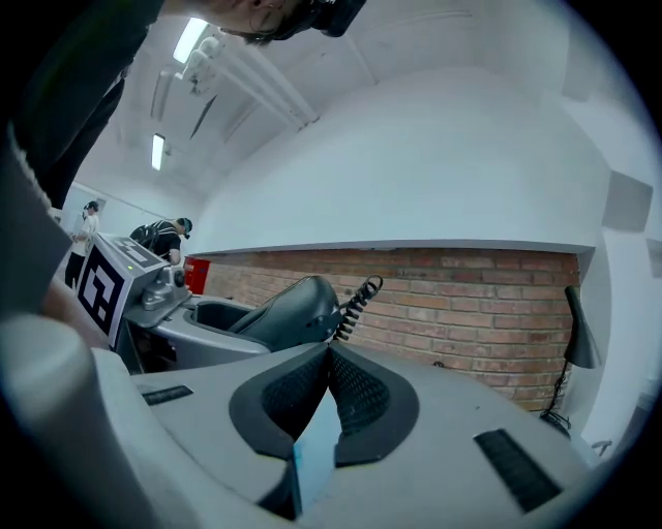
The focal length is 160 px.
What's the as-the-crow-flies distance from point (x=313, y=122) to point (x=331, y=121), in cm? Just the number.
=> 30.3
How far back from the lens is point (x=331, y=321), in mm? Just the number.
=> 138
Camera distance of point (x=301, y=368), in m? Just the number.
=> 0.077
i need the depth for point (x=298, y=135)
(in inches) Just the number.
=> 52.1
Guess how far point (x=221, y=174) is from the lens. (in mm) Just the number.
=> 2569
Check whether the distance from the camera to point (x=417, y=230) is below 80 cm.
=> yes
